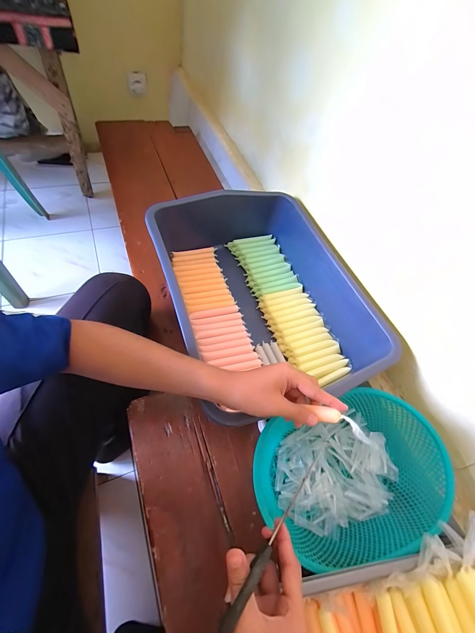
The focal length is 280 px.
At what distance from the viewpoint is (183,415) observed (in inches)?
20.59

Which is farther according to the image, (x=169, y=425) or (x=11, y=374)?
(x=169, y=425)

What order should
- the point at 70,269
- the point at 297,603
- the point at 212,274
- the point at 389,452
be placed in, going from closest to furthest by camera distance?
the point at 297,603 → the point at 389,452 → the point at 212,274 → the point at 70,269

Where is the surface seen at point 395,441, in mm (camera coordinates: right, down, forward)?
(291, 231, 516)

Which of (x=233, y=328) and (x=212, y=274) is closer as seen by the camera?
(x=233, y=328)

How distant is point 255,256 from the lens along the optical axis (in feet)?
2.363

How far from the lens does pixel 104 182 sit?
1295 millimetres

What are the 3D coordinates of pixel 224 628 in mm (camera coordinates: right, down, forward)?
(-11, 259, 232)

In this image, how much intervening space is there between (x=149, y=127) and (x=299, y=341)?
98.8cm

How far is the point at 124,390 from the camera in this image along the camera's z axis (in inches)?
21.59

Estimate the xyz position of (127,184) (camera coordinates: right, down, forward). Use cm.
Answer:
(-33.2, -40.0, 84.5)

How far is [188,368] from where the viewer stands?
0.349 meters

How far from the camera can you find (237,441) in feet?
1.692

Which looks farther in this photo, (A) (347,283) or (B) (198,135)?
(B) (198,135)

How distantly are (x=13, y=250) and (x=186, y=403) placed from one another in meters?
1.002

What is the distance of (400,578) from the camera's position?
0.332m

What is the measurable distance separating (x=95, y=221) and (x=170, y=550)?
1.163 metres

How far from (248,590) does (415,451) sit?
392mm

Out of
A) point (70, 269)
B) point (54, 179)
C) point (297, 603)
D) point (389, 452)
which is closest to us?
point (297, 603)

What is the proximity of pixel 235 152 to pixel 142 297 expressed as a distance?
2.270 ft

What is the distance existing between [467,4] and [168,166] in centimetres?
93.0

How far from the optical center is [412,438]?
489 millimetres

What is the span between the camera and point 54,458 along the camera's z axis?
1.535 ft
